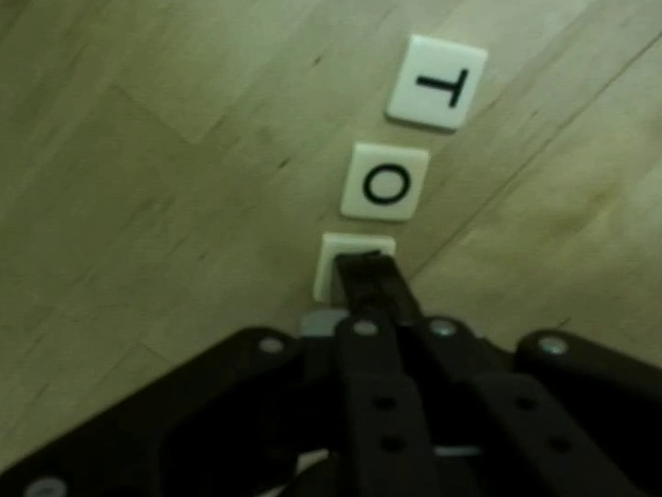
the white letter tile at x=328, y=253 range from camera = 17.5 cm
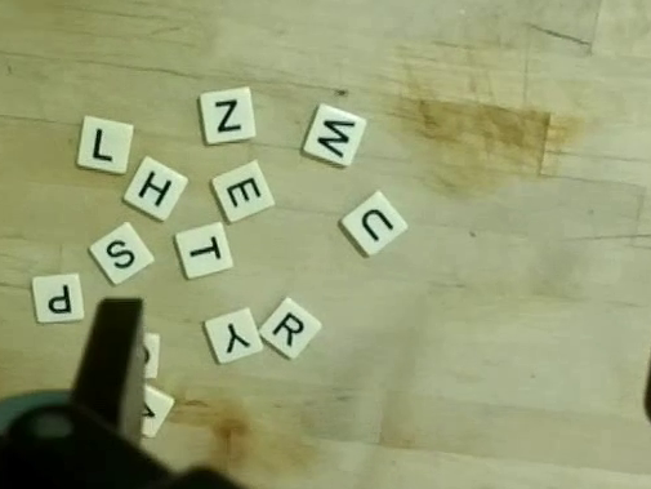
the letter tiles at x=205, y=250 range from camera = 36.1 cm
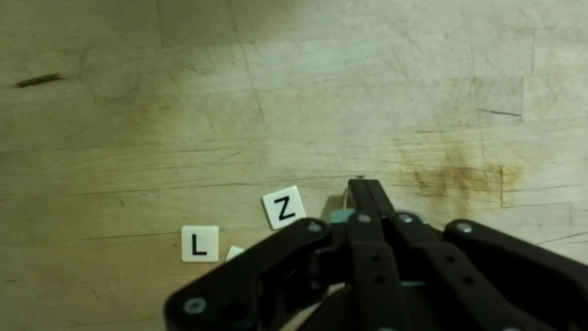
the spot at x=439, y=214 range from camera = 19.2 cm
